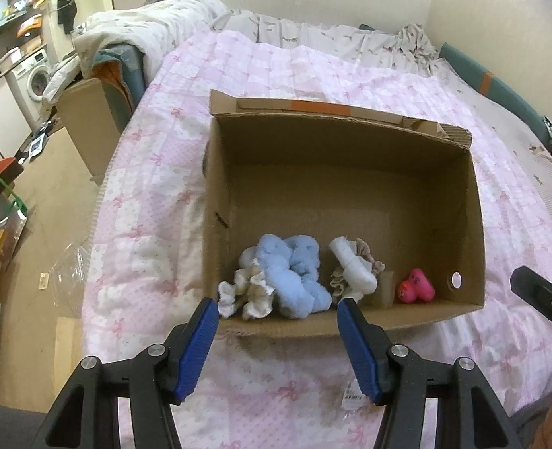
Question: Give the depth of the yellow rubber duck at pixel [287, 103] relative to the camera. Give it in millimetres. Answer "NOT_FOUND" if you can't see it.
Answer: NOT_FOUND

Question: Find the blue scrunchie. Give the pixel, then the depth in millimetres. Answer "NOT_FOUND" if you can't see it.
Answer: [294, 275], 211 mm

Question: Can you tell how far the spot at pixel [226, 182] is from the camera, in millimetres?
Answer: 256

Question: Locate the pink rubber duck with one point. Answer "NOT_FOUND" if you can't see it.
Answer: [418, 285]

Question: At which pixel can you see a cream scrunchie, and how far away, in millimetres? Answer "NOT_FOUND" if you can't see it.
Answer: [247, 289], 211 mm

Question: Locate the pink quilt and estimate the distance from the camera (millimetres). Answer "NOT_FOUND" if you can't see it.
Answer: [288, 397], 196 mm

